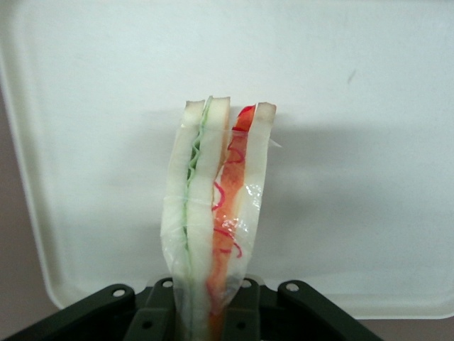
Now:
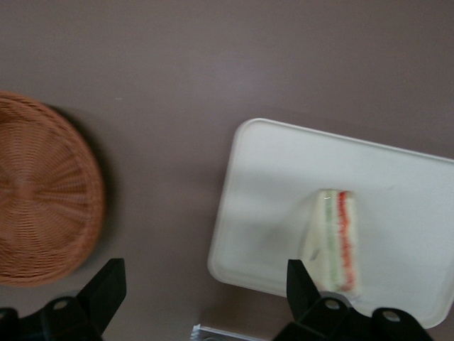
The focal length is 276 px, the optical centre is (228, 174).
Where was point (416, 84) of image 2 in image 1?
out of view
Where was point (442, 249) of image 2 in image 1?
out of view
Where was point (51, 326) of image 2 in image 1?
on the gripper
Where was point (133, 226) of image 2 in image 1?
out of view
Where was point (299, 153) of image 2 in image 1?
[144, 49]
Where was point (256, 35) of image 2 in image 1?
out of view
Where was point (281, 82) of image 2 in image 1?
out of view
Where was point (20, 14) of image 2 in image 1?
out of view
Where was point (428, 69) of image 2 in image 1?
out of view
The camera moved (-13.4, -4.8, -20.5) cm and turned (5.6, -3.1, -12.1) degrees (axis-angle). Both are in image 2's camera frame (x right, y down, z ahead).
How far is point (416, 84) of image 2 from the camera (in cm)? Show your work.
Same point in image 1: out of view, so can't triangulate
Depth by eye ≈ 38.0 cm
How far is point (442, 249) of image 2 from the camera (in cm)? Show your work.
Same point in image 1: out of view, so can't triangulate
Depth by eye ≈ 41.4 cm
